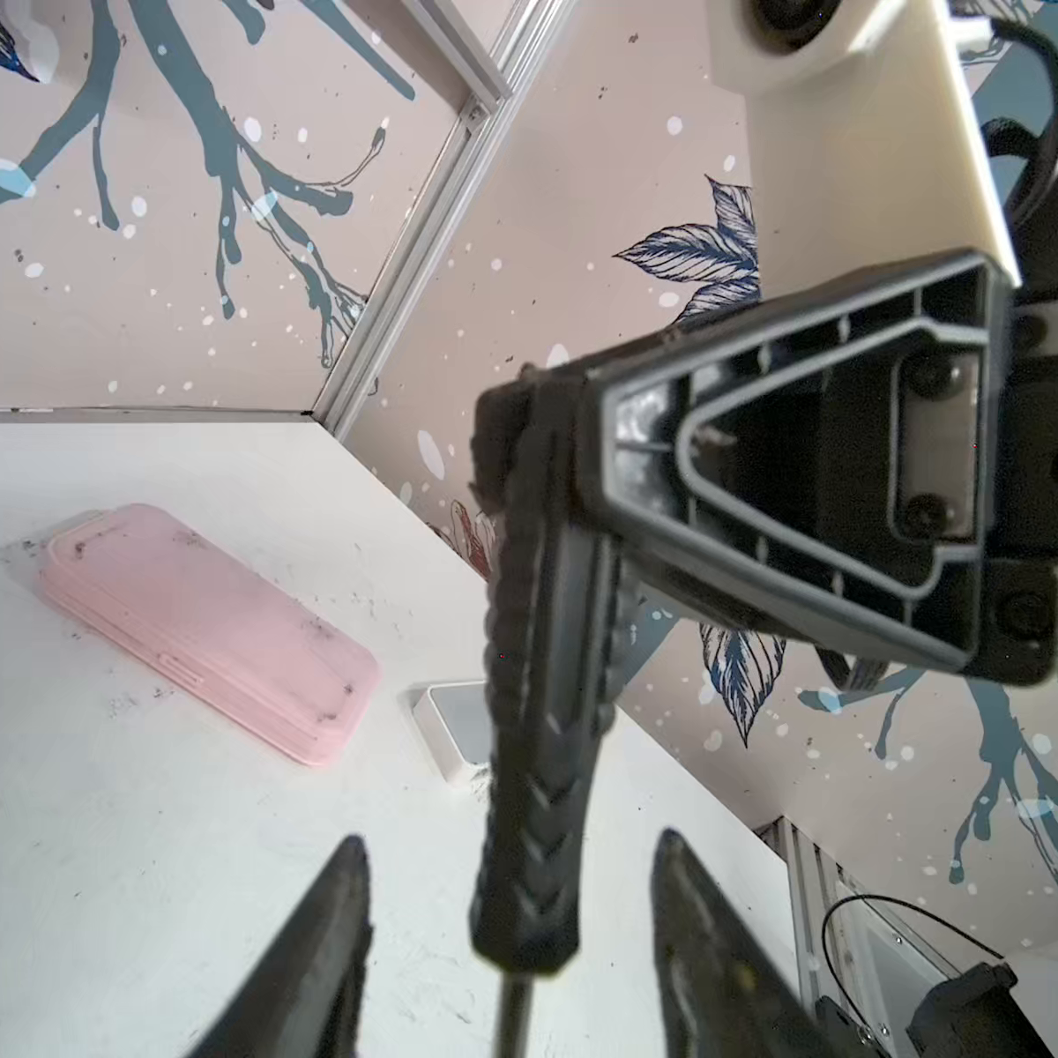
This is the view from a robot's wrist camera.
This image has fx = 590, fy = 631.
| pink case position in the image | (205, 631) |
| pixel of the screwdriver | (530, 733) |
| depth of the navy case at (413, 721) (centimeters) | Not in frame. |
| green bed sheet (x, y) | No green bed sheet visible. |
